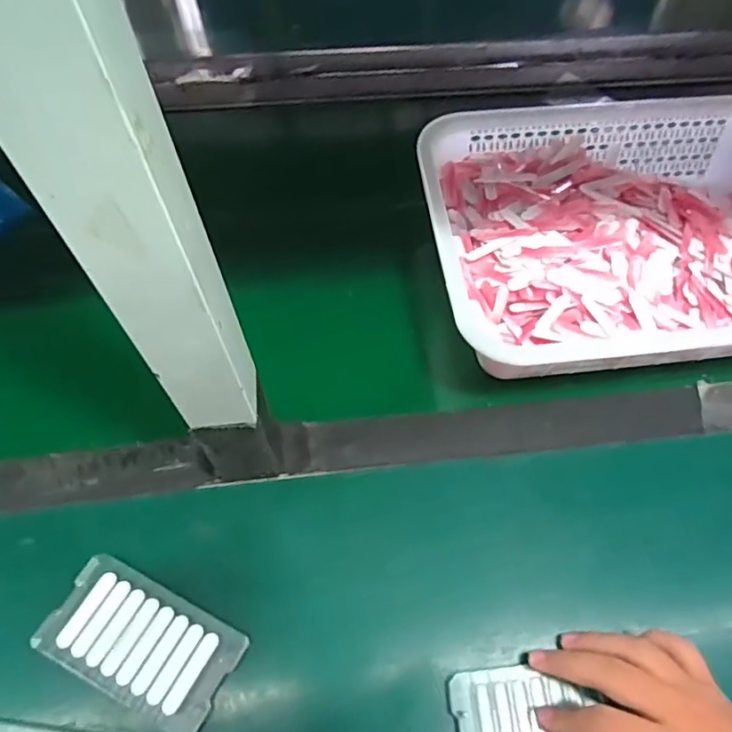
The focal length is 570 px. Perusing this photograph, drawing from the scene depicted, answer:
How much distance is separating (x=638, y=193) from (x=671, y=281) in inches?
4.86

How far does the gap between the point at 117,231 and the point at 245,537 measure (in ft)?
0.898

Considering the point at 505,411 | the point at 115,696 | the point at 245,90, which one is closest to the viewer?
the point at 115,696

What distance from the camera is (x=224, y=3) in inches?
44.52

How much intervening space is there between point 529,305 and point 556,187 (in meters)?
0.129

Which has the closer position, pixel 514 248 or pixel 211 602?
pixel 211 602

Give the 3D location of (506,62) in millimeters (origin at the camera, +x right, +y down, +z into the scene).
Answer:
(170, -355, 697)

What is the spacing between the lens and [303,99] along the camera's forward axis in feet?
2.290

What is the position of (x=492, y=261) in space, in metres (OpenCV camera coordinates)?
(0.107, -0.084, 0.474)

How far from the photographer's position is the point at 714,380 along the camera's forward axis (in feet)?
1.544

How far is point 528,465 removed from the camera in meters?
0.446

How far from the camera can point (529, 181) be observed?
1.684ft

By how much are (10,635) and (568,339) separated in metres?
0.444

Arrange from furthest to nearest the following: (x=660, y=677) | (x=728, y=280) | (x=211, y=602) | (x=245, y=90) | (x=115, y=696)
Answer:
1. (x=245, y=90)
2. (x=728, y=280)
3. (x=211, y=602)
4. (x=115, y=696)
5. (x=660, y=677)

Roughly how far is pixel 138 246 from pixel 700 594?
418 millimetres

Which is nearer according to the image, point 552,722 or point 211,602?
point 552,722

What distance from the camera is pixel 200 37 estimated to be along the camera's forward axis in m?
1.173

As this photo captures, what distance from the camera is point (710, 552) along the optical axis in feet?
1.308

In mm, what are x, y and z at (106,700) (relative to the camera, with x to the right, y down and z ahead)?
(-162, 212, 357)

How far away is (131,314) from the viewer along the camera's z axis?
10.40 inches

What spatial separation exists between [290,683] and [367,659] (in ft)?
0.174

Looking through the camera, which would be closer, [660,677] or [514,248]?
[660,677]

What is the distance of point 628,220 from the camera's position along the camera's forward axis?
0.477 meters
